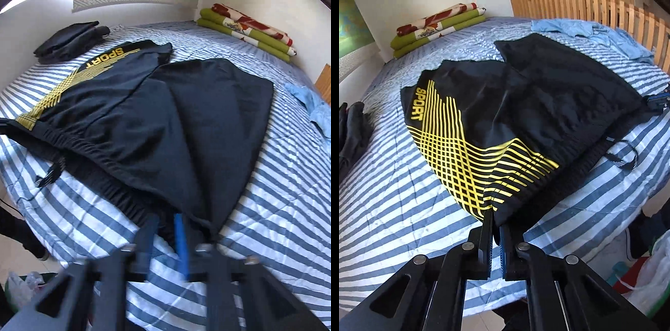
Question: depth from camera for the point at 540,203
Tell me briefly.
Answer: Roughly 5.5 in from the viewpoint.

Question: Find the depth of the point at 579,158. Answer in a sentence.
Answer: I'd say 6.1 in.

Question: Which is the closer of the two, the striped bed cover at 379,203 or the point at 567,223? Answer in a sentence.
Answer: The point at 567,223 is in front.

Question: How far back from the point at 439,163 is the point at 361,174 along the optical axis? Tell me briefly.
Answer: 2.7 in more distance.

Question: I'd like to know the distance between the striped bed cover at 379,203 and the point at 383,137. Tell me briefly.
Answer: Estimated: 6.8 in.

